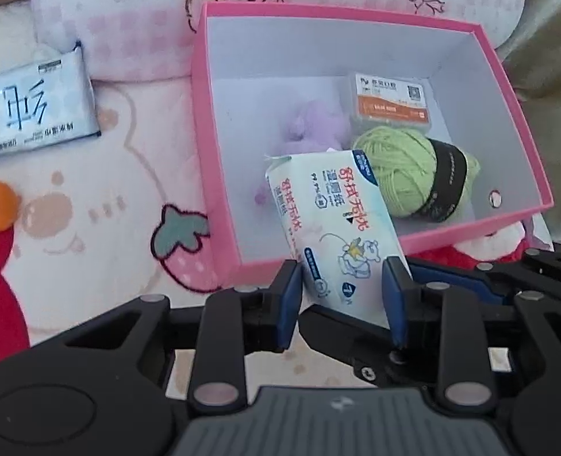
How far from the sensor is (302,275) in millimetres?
154

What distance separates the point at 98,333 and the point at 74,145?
309 millimetres

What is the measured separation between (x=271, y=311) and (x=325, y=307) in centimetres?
4.5

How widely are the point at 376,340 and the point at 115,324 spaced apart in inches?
2.99

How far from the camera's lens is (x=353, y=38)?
365 millimetres

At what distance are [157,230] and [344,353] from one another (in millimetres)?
245

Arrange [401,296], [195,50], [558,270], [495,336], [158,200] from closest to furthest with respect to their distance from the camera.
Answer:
[495,336] < [401,296] < [558,270] < [195,50] < [158,200]

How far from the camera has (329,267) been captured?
0.155 meters

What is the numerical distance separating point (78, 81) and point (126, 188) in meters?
0.100

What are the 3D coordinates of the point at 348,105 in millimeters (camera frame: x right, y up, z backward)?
(68, 124, -421)

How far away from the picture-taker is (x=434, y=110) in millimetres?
453

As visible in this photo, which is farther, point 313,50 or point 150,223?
point 313,50

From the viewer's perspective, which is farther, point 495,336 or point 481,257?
point 481,257

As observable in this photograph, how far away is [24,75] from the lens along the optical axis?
0.298 metres

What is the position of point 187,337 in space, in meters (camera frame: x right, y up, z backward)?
(-0.022, -0.026, -0.098)

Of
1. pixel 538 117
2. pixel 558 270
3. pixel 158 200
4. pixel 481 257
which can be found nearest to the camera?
pixel 558 270

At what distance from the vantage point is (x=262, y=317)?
11.1cm

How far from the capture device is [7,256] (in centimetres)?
30.5

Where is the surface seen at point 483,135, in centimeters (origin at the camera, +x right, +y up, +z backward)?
(20.7, 9.2, -39.9)

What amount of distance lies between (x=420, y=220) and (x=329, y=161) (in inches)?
9.26

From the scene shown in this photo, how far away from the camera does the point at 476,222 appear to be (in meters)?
0.297

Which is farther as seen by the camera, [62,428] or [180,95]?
[180,95]

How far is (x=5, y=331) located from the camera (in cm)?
28.9
